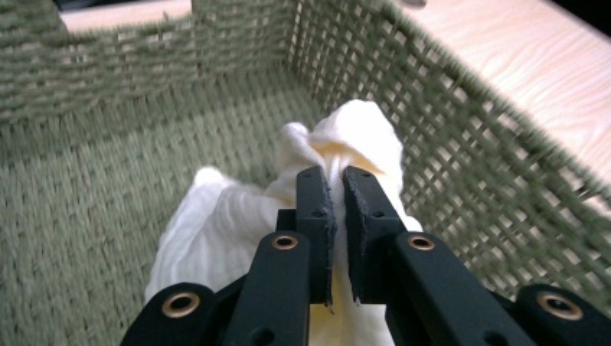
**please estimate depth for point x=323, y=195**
Roughly 9.0 cm

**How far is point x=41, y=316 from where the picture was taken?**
Roughly 17.1 cm

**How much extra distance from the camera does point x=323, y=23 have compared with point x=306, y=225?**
Roughly 16.2 cm

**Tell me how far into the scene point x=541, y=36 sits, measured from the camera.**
Roughly 44.9 cm

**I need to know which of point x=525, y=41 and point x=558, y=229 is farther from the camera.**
Point x=525, y=41

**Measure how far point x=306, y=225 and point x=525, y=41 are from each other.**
Roughly 51.0 cm

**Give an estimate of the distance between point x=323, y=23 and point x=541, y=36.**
Roughly 39.5 cm

